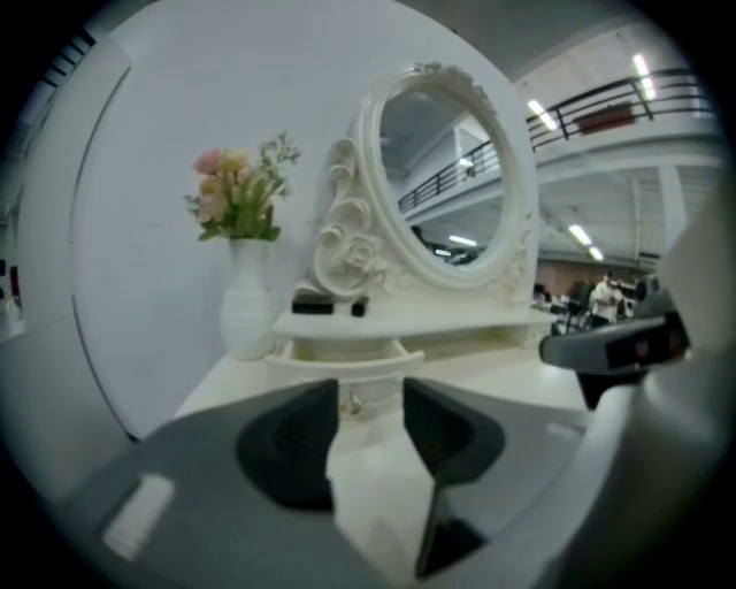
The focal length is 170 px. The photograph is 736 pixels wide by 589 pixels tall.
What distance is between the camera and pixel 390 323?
250mm

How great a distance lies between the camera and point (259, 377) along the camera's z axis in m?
0.217

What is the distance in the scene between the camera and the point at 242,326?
237 millimetres

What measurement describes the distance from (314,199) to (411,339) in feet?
1.186

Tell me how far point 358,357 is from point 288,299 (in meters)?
0.205

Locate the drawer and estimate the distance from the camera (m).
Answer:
(344, 372), 0.156 m

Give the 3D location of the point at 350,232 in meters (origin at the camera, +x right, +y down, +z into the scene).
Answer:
(-0.035, -0.117, 0.313)

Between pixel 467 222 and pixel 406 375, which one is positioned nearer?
pixel 406 375

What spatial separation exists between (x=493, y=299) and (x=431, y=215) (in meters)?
3.817

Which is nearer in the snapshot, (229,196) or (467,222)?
(229,196)

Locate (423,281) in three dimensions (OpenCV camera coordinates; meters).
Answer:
(0.119, -0.030, 0.368)

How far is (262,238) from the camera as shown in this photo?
0.823ft

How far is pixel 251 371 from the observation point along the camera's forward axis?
22.8 centimetres

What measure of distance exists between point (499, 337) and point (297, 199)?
630 millimetres

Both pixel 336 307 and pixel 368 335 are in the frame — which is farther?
pixel 336 307

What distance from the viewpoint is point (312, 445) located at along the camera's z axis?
7.0 centimetres

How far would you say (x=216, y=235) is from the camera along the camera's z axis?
196mm

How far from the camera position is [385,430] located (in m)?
0.158
